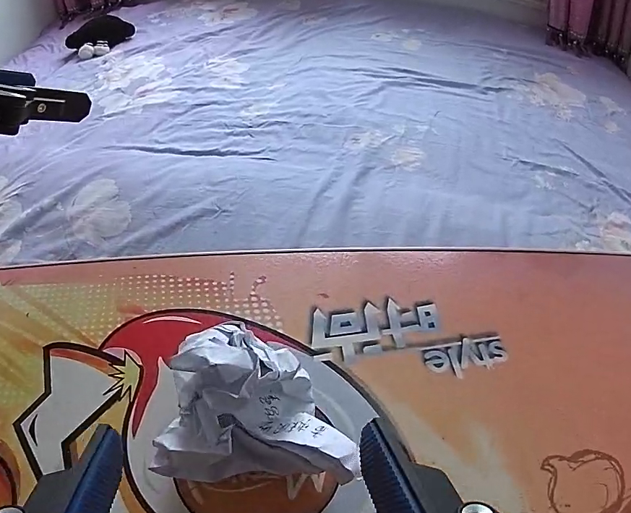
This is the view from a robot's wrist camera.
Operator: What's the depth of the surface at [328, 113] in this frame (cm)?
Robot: Somewhere near 85.2 cm.
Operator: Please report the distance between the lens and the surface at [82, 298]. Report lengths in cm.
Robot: It's 21.0 cm away.
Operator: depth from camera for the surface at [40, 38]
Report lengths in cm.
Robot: Its depth is about 132.6 cm.
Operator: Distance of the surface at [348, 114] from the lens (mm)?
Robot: Depth: 850 mm.
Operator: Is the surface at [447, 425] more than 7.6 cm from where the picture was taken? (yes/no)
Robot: Yes
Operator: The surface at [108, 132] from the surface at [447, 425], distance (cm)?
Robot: That's roughly 88.3 cm.
